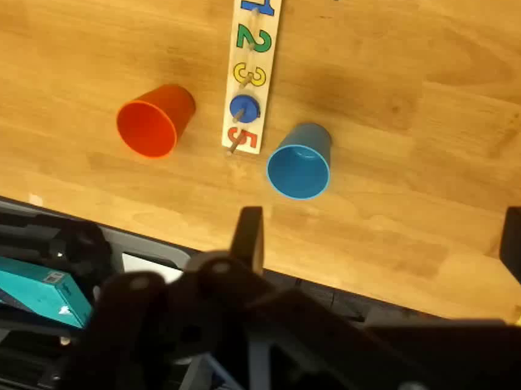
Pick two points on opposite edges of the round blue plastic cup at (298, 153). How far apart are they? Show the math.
Physical size ≈ 9.2 cm
Edge pixels: (297, 199), (299, 125)
Size in pixels = √((299 − 297)² + (199 − 125)²) = 74 px
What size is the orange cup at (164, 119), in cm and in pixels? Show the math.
Physical size ≈ 9.8 cm
Edge pixels: (124, 140), (194, 105)
Size in pixels = √((194 − 124)² + (140 − 105)²) = 78 px
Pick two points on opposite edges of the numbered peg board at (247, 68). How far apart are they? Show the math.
Physical size ≈ 5.4 cm
Edge pixels: (228, 66), (271, 71)
Size in pixels = √((271 − 228)² + (71 − 66)²) = 43 px
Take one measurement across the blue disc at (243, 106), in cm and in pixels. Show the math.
Physical size ≈ 3.7 cm
Edge pixels: (234, 97), (255, 118)
Size in pixels = √((255 − 234)² + (118 − 97)²) = 30 px
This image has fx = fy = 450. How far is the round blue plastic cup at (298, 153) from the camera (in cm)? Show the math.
Depth = focal length × physical size / size in pixels = 450 × 9.2 / 74 = 55.9 cm
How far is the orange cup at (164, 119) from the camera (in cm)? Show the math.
Depth = focal length × physical size / size in pixels = 450 × 9.8 / 78 = 56.5 cm
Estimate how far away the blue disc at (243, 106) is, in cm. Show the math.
Depth = focal length × physical size / size in pixels = 450 × 3.7 / 30 = 55.5 cm
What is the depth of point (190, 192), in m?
0.69
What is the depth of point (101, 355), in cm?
8.4
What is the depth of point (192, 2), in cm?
53.0
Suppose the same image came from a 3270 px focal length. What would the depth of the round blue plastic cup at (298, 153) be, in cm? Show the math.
Depth = focal length × physical size / size in pixels = 3270 × 9.2 / 74 = 406.5 cm
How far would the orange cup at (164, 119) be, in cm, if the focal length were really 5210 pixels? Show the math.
Depth = focal length × physical size / size in pixels = 5210 × 9.8 / 78 = 654.6 cm
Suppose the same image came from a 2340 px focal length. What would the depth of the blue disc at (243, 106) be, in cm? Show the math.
Depth = focal length × physical size / size in pixels = 2340 × 3.7 / 30 = 288.6 cm
